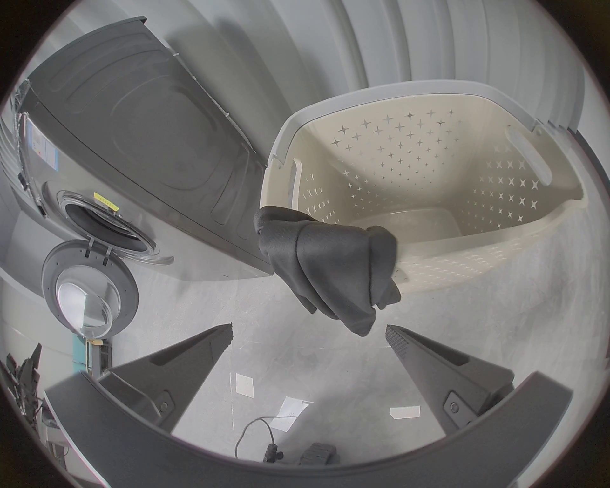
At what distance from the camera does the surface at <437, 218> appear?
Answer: 40 centimeters
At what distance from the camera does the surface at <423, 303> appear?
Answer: 34 centimeters
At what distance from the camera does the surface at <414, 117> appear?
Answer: 21 centimeters
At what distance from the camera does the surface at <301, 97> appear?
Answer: 50 centimeters
